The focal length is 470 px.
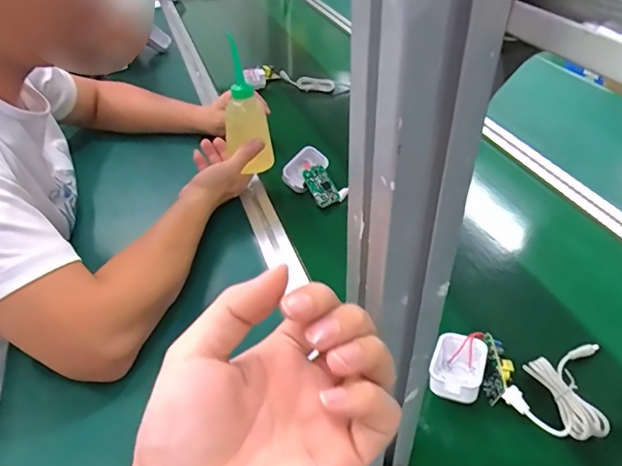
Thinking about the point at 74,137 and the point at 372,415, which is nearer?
the point at 372,415

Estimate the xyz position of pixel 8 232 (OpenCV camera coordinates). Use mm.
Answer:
(-278, -1, 432)

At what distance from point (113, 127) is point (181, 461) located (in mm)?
847

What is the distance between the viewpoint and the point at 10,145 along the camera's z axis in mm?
536

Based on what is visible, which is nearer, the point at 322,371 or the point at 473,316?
the point at 322,371

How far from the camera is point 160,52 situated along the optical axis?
1.22 meters

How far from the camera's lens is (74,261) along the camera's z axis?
0.46 metres

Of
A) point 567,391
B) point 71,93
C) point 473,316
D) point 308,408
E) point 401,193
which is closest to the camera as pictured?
point 401,193

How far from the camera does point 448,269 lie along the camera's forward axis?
0.754 ft

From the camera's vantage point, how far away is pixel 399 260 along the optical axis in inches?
8.41

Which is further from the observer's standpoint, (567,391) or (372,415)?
(567,391)

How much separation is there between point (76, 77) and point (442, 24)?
2.703ft

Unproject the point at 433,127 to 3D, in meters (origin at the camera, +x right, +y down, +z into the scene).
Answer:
(0.045, -0.039, 0.172)

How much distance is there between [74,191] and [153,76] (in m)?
0.71

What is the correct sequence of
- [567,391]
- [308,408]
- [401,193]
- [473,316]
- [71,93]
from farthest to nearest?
[71,93], [473,316], [567,391], [308,408], [401,193]

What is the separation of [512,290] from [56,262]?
0.51m

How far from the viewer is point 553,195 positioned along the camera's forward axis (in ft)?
2.08

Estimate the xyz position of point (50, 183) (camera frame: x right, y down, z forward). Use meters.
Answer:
(-0.349, -0.066, 0.629)

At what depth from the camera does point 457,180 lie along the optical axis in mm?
193

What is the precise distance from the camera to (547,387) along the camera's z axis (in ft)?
1.45

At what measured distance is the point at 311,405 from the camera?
0.703ft

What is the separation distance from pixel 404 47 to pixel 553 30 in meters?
0.04

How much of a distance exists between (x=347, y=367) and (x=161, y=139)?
0.80 metres
